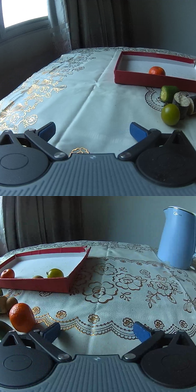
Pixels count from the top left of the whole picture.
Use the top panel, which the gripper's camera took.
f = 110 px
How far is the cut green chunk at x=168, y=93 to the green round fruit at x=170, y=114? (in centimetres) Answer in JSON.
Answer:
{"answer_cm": 5.7}
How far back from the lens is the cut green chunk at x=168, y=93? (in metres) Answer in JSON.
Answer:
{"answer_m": 0.181}
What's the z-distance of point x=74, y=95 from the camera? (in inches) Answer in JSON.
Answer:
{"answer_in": 9.7}
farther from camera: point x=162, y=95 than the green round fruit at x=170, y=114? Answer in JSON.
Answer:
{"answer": true}
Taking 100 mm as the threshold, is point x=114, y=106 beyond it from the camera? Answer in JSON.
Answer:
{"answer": true}
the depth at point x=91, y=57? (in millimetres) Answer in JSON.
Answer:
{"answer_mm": 467}
